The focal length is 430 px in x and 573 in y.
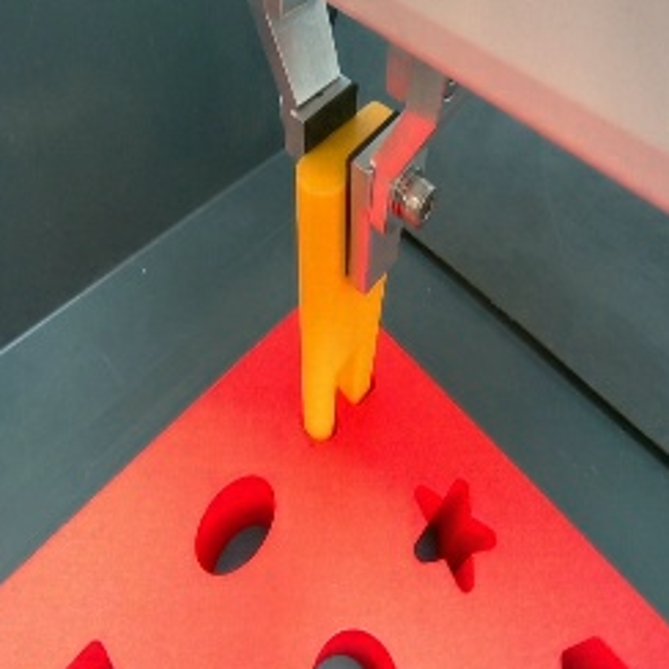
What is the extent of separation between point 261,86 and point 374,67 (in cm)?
9.4

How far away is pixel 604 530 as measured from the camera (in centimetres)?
25.2

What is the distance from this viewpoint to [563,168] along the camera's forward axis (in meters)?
0.295

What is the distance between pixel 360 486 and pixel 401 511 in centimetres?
2.0

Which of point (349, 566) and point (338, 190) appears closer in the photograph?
point (338, 190)

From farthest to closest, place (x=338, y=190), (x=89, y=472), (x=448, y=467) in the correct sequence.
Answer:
(x=89, y=472) > (x=448, y=467) > (x=338, y=190)

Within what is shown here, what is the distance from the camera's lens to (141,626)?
15.9cm

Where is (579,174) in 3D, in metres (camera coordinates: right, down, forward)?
(0.166, -0.081, 0.290)

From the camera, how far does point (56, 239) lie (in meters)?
0.271

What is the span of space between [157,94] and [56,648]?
253mm

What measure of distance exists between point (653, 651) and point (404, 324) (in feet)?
0.607

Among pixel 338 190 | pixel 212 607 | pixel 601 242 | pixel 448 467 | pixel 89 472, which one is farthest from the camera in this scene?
pixel 601 242

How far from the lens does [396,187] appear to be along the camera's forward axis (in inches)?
4.59

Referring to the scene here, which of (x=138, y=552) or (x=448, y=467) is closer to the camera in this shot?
(x=138, y=552)

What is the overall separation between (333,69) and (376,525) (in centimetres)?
13.9

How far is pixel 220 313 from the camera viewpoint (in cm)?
29.7

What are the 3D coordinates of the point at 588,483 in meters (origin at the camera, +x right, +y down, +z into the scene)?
(0.156, 0.069, 0.265)

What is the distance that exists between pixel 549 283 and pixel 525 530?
15.4 centimetres

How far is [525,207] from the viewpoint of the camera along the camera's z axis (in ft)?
1.004

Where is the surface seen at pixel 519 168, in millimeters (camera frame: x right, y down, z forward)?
(132, -89, 307)

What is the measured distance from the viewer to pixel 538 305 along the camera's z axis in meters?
0.303

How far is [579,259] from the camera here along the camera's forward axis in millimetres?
291

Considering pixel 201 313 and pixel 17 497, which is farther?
pixel 201 313
